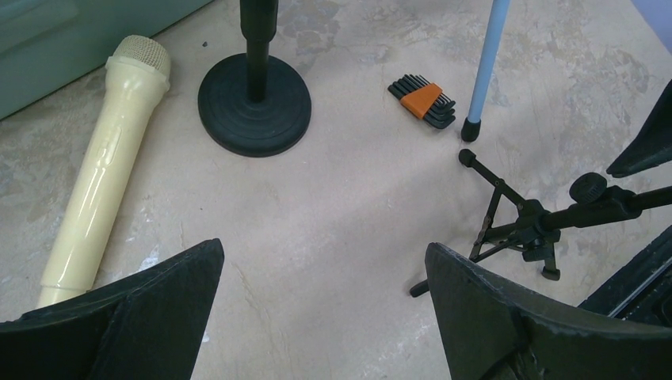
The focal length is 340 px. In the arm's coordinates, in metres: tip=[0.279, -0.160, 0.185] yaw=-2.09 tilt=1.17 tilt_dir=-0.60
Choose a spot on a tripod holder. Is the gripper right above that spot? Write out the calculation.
Tripod holder: pixel (253, 93)
Spot straight below the gripper: (290, 278)
Gap right in the picture ≈ -0.047 m
Gap up in the picture ≈ 0.161 m
Picture right, in the arm's axes = (cos(yaw), sin(yaw)) = (cos(-2.09), sin(-2.09)) = (-0.496, -0.868)
Picture up, in the arm's axes = (-sin(yaw), cos(yaw)) = (0.868, -0.496)
Move = gap right × picture right + gap up × picture up = -0.047 × (-0.496, -0.868) + 0.161 × (0.868, -0.496) = (0.163, -0.039) m
New position = tip + move = (0.279, -0.160) + (0.163, -0.039) = (0.442, -0.199) m
Distance to move = √(0.163² + (-0.039)²) = 0.168 m
Lined up (within 0.02 m)? 0.168 ≥ 0.02, so no
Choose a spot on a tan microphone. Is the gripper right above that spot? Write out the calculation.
Tan microphone: pixel (139, 62)
Spot straight below the gripper: (290, 278)
Gap right in the picture ≈ -0.140 m
Gap up in the picture ≈ 0.166 m
Picture right, in the arm's axes = (cos(yaw), sin(yaw)) = (cos(-2.09), sin(-2.09)) = (-0.496, -0.868)
Picture up, in the arm's axes = (-sin(yaw), cos(yaw)) = (0.868, -0.496)
Move = gap right × picture right + gap up × picture up = -0.140 × (-0.496, -0.868) + 0.166 × (0.868, -0.496) = (0.214, 0.039) m
New position = tip + move = (0.279, -0.160) + (0.214, 0.039) = (0.493, -0.121) m
Distance to move = √(0.214² + 0.039²) = 0.218 m
Lined up (within 0.02 m)? 0.218 ≥ 0.02, so no
